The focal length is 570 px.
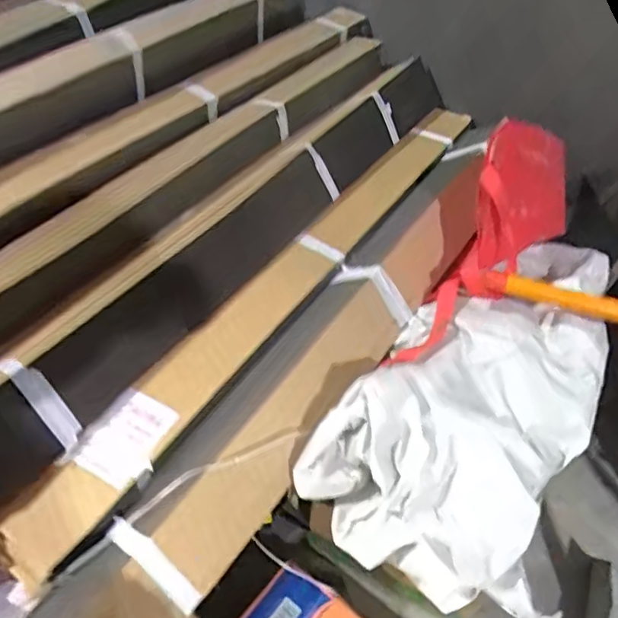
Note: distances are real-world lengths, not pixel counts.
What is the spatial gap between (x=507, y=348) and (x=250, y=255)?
38.1 centimetres

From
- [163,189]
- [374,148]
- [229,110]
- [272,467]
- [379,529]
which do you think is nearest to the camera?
[379,529]

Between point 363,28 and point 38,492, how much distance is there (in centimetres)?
90.9

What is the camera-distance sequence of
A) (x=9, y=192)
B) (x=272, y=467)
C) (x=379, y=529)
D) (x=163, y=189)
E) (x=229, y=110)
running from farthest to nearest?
(x=229, y=110) > (x=163, y=189) > (x=9, y=192) > (x=272, y=467) > (x=379, y=529)

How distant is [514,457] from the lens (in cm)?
64.1

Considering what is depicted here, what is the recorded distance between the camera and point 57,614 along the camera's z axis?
550 millimetres

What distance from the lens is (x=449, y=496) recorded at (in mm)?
590

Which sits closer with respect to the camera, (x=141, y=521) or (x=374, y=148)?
(x=141, y=521)

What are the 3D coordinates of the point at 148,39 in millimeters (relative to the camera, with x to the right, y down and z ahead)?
(-202, -338, 717)

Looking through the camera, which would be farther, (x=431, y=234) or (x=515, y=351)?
(x=431, y=234)

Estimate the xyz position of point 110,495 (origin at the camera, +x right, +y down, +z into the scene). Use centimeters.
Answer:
(-21.3, 20.0, 61.4)

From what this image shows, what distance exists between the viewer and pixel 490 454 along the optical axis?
60.2 centimetres

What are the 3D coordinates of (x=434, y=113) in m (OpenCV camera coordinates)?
(0.223, -0.346, 1.014)

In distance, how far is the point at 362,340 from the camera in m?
0.735

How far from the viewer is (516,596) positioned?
1.921ft

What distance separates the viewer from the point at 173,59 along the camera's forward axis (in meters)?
0.799

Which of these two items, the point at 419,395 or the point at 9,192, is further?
the point at 9,192

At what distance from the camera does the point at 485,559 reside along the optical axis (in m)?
0.560

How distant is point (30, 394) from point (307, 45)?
69.1 centimetres

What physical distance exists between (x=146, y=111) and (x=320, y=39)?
0.344 meters

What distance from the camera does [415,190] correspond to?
0.942m

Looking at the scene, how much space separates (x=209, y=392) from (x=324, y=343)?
15.1cm

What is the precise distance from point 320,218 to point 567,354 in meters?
0.394
